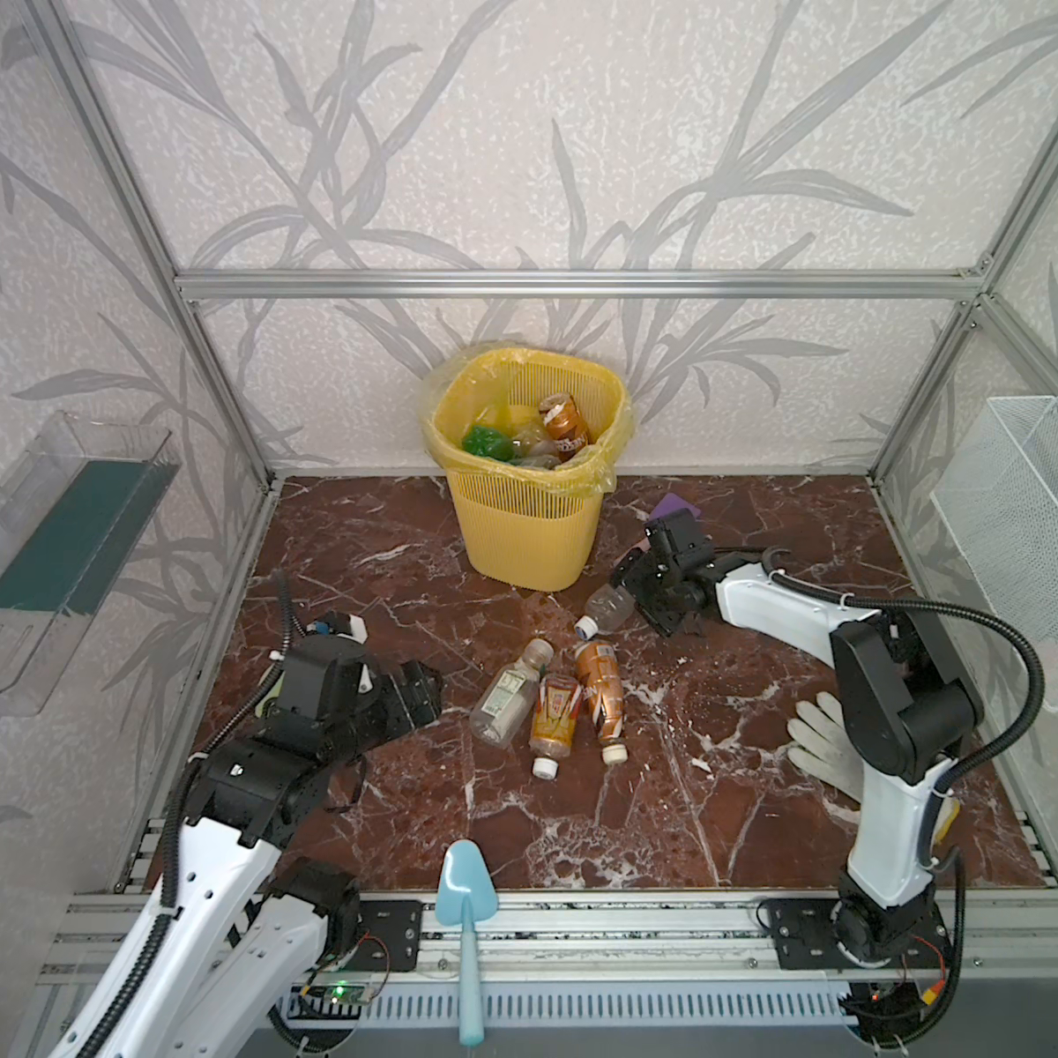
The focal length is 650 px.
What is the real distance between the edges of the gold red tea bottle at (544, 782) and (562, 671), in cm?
14.5
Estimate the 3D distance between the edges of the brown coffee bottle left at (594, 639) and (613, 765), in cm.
16.9
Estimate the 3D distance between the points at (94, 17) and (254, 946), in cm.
99.7
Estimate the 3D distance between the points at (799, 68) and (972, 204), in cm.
32.8
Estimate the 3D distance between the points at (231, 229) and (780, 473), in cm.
101.3
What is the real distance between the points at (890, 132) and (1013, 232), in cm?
23.4
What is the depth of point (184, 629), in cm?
103.1
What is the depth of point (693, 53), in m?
0.774
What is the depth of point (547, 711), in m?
0.872
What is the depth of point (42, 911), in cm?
73.3
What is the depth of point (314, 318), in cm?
103.5
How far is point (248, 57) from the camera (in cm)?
76.9
